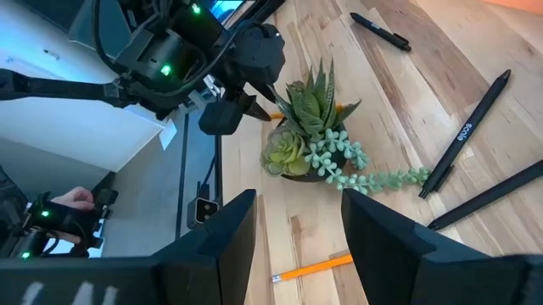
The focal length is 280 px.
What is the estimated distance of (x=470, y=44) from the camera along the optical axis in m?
0.294

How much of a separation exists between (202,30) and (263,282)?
0.315 meters

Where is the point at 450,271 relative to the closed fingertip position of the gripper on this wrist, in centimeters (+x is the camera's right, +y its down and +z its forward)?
(2.2, 0.4, -5.9)

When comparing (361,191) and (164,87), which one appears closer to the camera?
(164,87)

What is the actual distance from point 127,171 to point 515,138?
3855 mm

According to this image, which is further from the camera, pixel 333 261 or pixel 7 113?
pixel 7 113

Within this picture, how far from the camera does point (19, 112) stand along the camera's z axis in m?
2.622

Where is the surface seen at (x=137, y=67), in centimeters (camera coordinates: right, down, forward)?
(-13.0, -8.0, 25.6)

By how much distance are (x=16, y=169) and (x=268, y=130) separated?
158.55 inches

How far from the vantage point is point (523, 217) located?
0.216 m

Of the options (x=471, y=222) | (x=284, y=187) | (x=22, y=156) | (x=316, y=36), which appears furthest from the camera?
(x=22, y=156)

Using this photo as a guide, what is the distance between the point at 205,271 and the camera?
0.050 metres

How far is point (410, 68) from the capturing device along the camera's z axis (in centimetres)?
33.4

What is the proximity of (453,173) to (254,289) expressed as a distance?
0.280 meters

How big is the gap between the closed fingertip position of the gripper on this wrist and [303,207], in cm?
26.1

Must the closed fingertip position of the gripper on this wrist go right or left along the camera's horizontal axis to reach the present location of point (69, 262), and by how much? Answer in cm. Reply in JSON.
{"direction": "left", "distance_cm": 3.7}

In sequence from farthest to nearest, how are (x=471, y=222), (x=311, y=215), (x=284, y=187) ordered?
(x=284, y=187) > (x=311, y=215) > (x=471, y=222)

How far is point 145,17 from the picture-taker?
0.947ft

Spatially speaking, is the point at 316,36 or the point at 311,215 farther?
the point at 316,36

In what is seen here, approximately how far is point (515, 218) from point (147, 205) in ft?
9.674

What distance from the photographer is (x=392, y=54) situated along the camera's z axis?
358 millimetres

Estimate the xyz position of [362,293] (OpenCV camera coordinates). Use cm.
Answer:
(8.6, 14.2, 27.5)

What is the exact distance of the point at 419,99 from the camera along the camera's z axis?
310 mm

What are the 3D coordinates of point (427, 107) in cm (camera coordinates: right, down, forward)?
(16.5, -5.0, 30.1)

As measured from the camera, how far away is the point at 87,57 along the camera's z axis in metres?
2.590

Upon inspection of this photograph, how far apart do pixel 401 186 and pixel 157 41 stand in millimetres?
281

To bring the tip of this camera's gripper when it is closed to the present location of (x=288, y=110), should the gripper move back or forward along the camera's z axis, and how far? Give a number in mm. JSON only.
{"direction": "forward", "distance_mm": 193}
